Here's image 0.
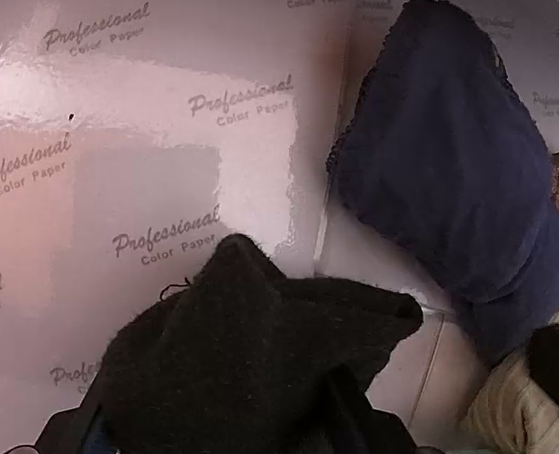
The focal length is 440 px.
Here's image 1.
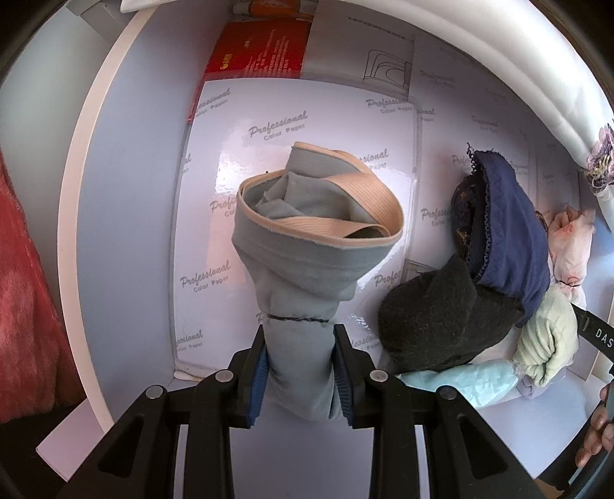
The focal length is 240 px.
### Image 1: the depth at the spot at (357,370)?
The camera is 68 millimeters from the spot at (357,370).

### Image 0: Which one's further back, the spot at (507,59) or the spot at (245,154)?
The spot at (507,59) is the more distant one.

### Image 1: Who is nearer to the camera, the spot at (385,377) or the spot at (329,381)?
The spot at (385,377), by the look of it.

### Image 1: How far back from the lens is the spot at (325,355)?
About 83 millimeters from the camera.

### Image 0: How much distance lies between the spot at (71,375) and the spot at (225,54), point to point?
About 121 millimeters.

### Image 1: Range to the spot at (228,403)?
Estimated at 56 millimeters.

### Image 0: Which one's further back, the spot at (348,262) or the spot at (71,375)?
The spot at (348,262) is further.

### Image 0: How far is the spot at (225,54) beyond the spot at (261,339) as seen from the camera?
The gap is 37 millimeters.

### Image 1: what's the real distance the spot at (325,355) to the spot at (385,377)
26 millimeters or so.

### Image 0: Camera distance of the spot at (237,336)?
Estimated at 101 millimeters.

